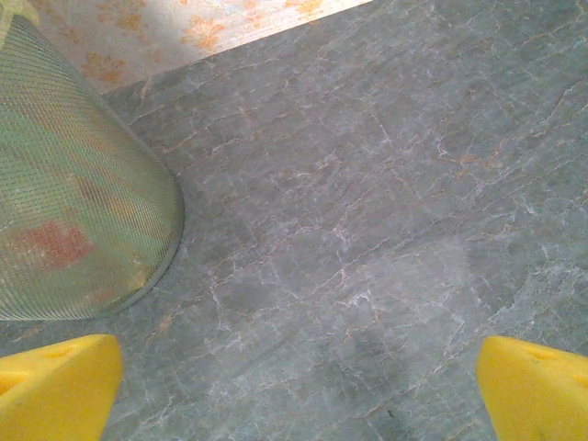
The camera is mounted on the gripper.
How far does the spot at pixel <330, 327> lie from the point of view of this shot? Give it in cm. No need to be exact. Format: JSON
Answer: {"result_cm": 35}
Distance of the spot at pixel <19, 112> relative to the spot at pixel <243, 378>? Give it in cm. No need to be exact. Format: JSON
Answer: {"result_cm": 28}
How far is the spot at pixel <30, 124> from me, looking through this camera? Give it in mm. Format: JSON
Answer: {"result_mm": 215}
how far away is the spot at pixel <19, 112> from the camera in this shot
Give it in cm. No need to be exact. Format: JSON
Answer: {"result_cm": 21}
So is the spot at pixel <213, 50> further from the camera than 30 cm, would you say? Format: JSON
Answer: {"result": true}
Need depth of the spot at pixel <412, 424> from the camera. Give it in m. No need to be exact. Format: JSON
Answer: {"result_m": 0.31}
